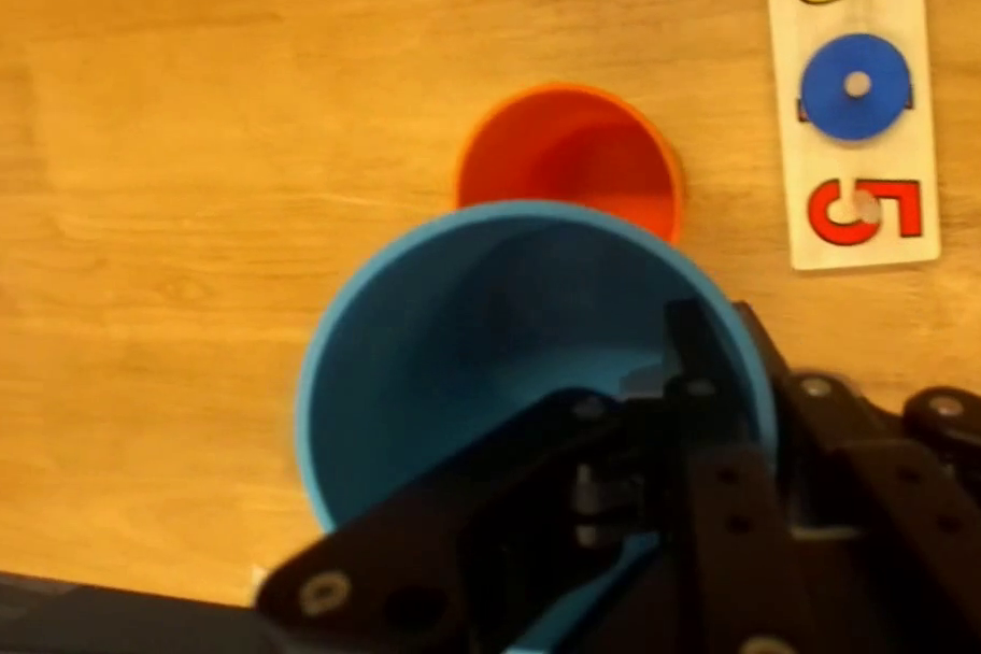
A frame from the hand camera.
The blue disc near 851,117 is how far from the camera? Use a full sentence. The blue disc near 851,117 is at a depth of 11.4 in.
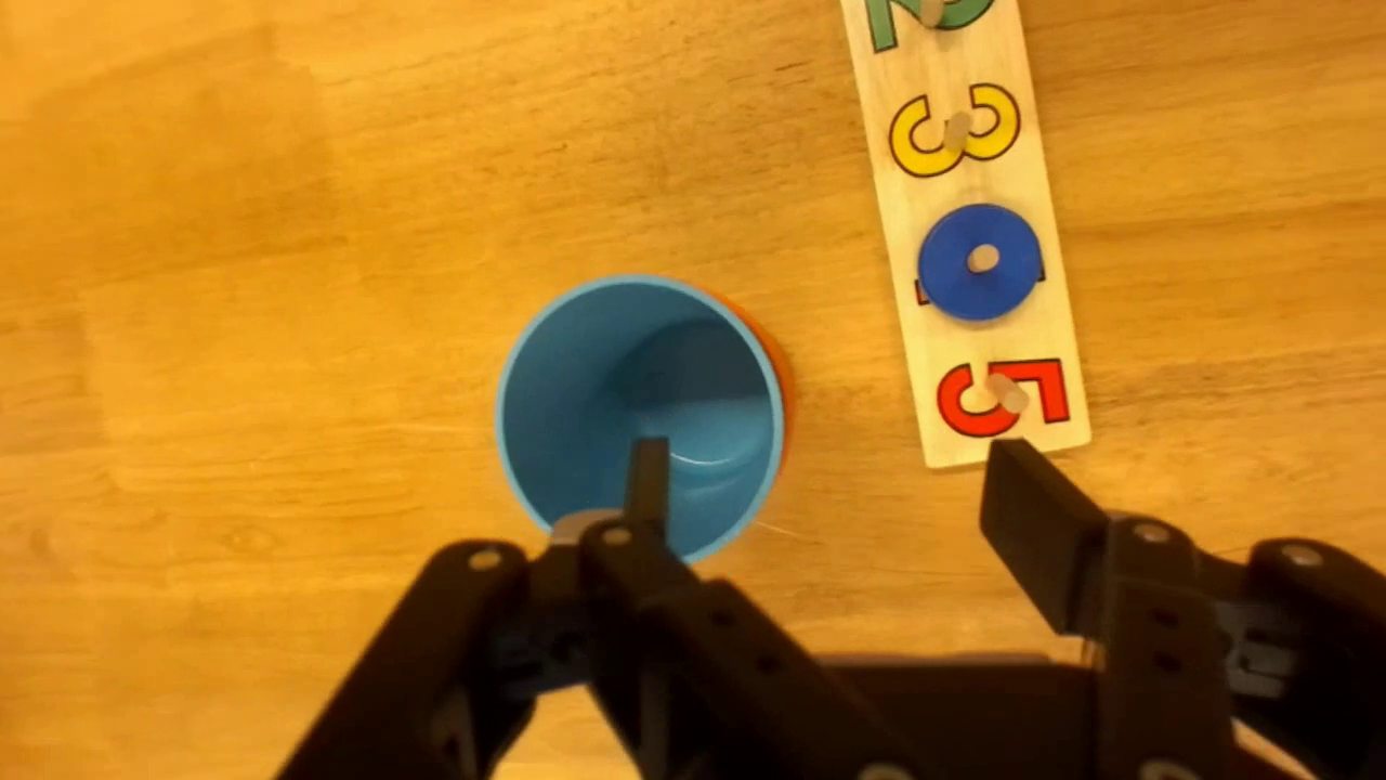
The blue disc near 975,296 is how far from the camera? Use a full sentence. The blue disc near 975,296 is at a depth of 10.3 in.
